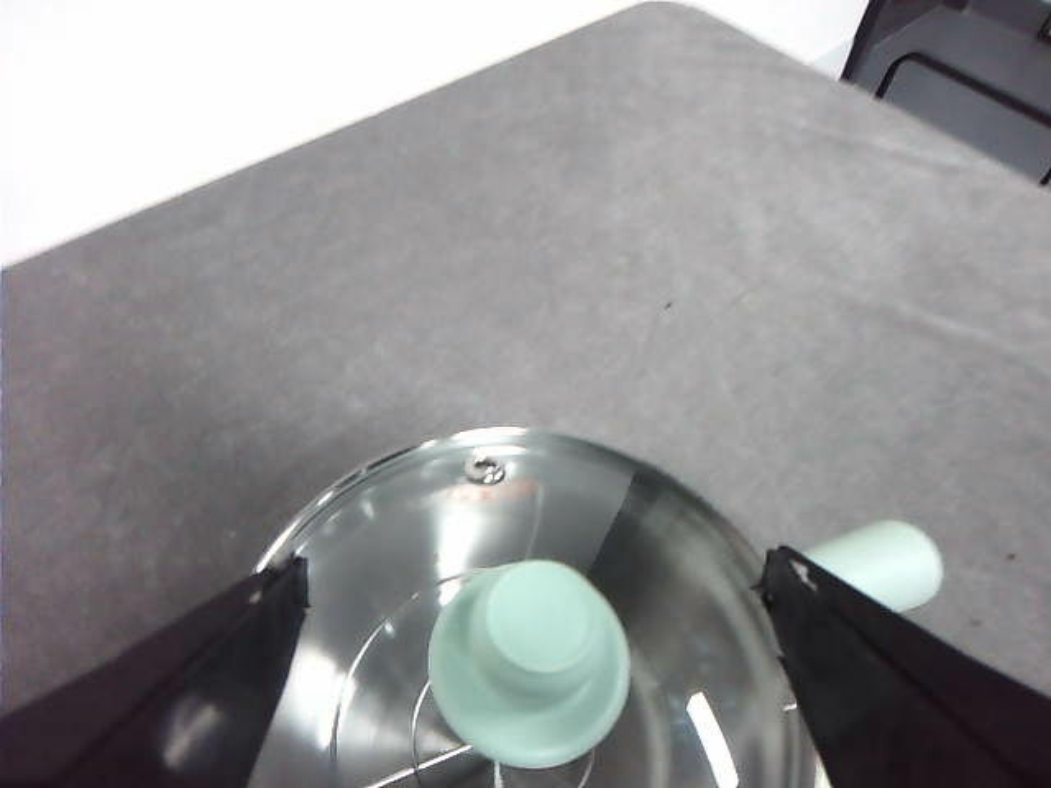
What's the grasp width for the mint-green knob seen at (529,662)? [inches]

1.9 in

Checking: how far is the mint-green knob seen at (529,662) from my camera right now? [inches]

6.5 in

